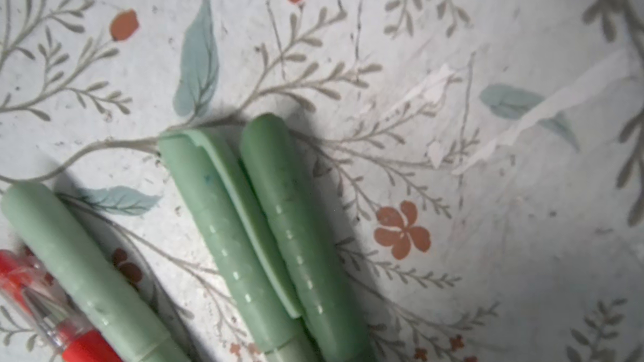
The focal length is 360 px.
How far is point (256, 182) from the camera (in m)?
0.085
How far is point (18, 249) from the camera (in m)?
0.118
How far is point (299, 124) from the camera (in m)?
0.093
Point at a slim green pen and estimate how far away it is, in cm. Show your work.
Location: (284, 190)
Edge pixels: (316, 343), (365, 324)
Size in pixels = √((365 − 316)² + (343 − 324)²) = 53 px
Physical size ≈ 1.3 cm
Distance from the camera = focal length × physical size / size in pixels = 360 × 1.3 / 53 = 8.8 cm
